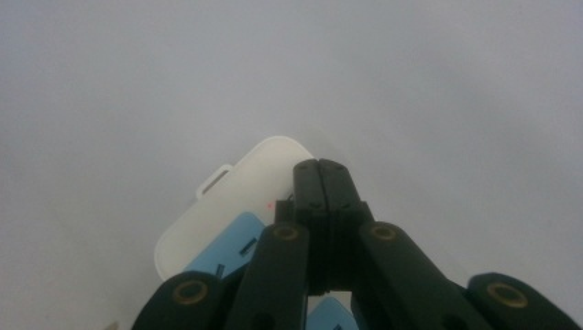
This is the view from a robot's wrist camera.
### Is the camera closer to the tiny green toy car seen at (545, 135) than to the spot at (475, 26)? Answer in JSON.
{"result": null}

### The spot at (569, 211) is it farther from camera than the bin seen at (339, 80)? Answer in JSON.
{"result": null}

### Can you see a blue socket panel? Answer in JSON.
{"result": true}

